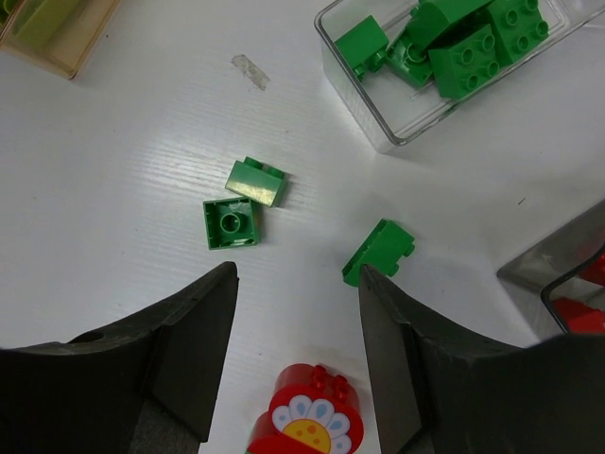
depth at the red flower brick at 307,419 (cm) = 23
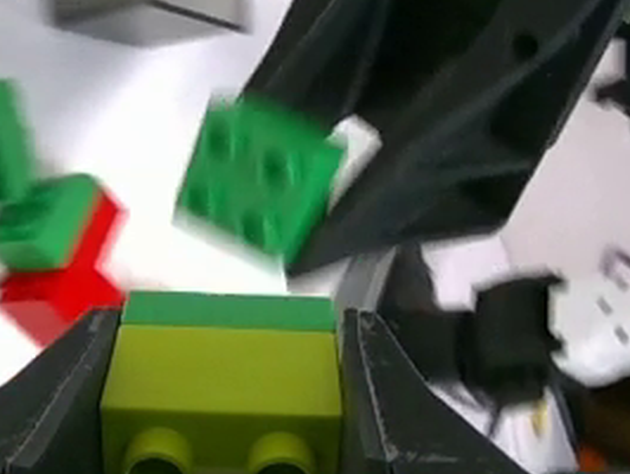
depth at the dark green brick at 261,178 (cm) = 22
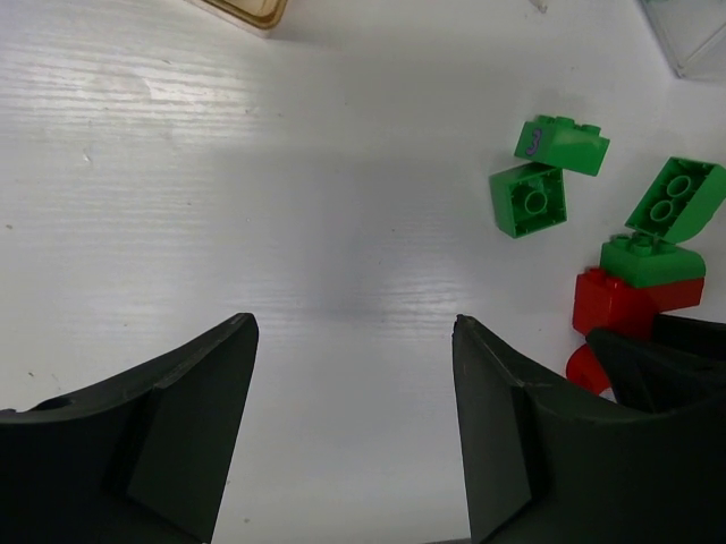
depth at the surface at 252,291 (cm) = 25
